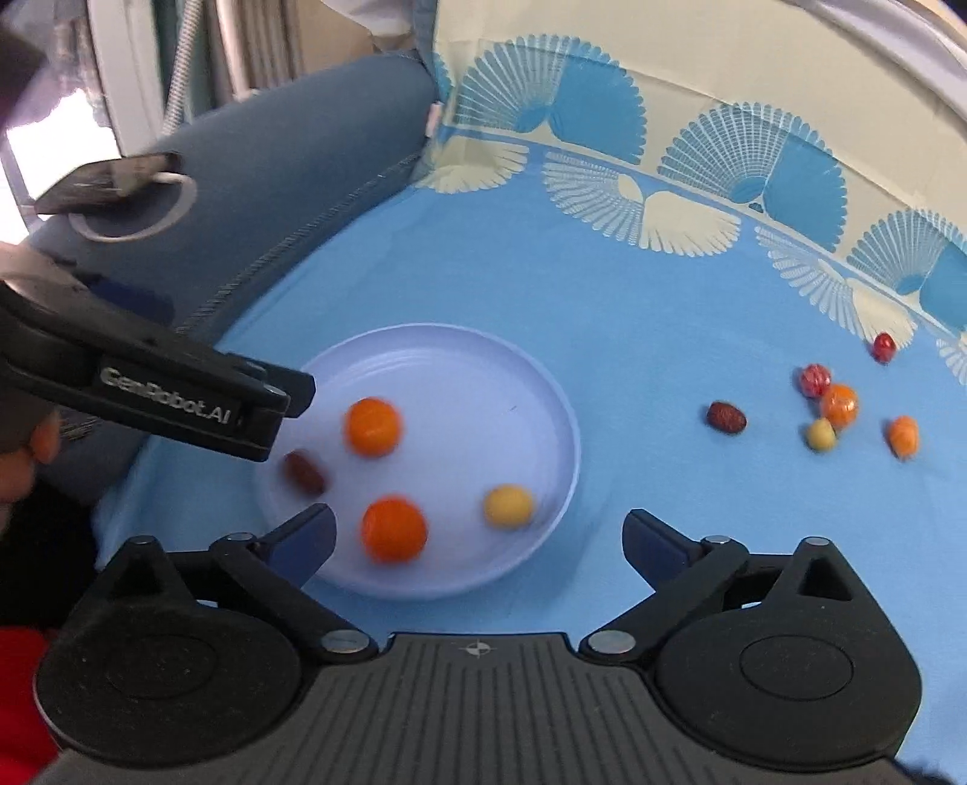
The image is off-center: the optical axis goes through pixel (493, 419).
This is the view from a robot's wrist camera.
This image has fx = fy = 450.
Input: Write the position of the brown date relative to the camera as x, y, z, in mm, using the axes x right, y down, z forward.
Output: (-110, 42, 264)
